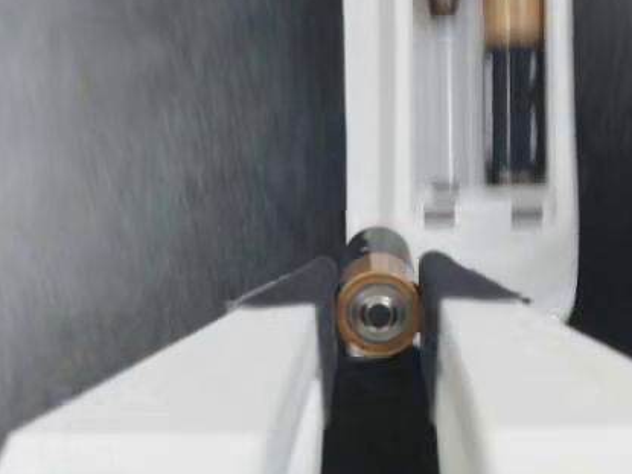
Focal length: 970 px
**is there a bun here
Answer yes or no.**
no

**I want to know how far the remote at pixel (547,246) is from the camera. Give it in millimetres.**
From where the picture was taken, the remote at pixel (547,246) is about 218 millimeters away.

